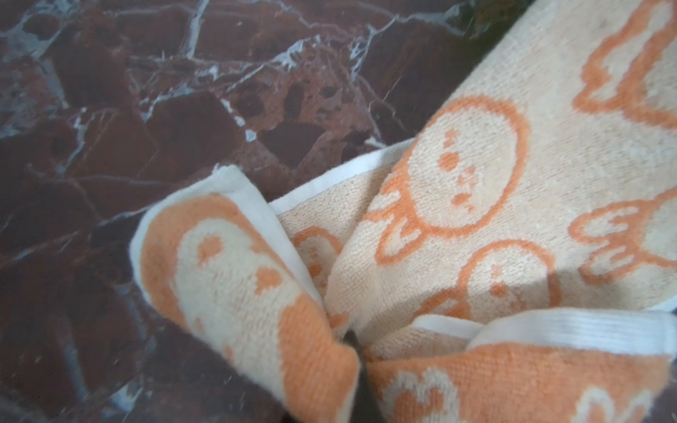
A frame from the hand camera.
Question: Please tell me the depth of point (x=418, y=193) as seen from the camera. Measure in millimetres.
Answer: 95 millimetres.

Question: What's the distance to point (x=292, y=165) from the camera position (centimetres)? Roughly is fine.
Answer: 12 centimetres.

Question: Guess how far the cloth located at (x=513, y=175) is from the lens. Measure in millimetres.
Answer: 95 millimetres.

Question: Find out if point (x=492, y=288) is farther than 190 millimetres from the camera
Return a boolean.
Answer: False

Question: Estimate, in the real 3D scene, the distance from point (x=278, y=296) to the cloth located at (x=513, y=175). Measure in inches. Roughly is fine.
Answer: 4 inches.

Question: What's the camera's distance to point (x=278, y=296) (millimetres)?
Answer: 62 millimetres.

